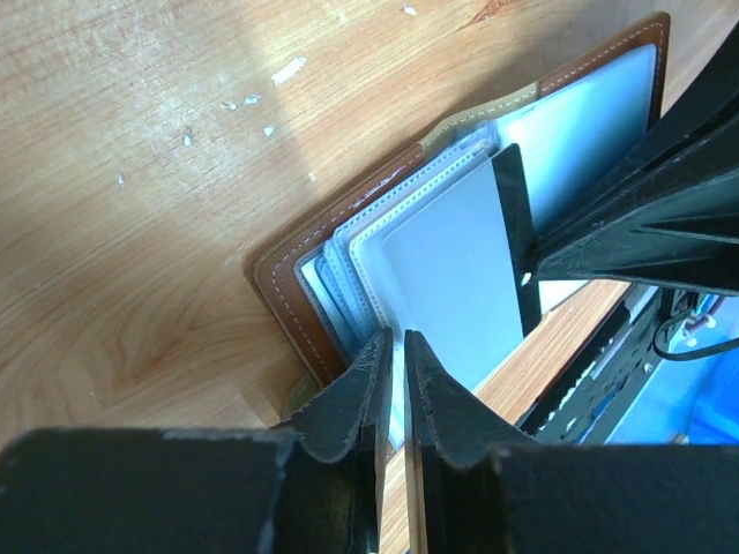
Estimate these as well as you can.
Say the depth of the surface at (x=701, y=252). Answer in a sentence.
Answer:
In this image, the depth of the surface at (x=701, y=252) is roughly 16.9 cm.
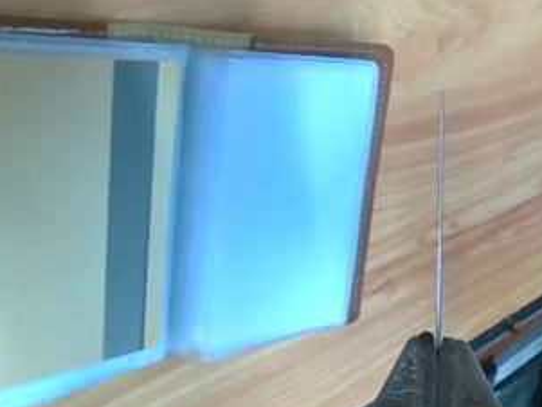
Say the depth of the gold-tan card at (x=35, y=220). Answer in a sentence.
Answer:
In this image, the depth of the gold-tan card at (x=35, y=220) is roughly 21.1 cm.
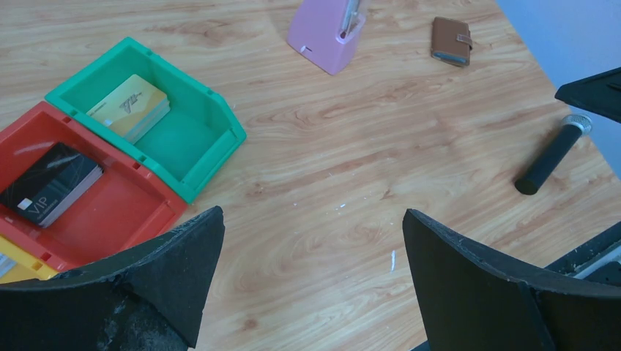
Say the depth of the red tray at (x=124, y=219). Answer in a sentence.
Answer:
In this image, the depth of the red tray at (x=124, y=219) is roughly 38.1 cm.
